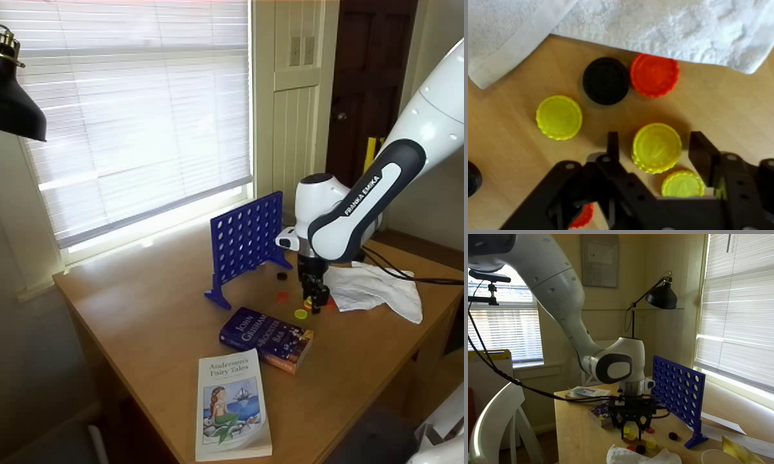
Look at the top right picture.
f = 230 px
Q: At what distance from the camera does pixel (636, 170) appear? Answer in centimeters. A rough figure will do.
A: About 18 cm
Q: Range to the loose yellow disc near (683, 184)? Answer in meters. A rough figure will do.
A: About 0.18 m
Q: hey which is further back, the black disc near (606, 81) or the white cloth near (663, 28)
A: The black disc
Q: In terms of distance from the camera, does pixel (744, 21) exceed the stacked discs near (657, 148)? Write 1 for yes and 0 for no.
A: 0
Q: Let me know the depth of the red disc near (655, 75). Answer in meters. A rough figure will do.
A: About 0.15 m
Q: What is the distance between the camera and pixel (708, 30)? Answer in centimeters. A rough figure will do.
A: About 13 cm
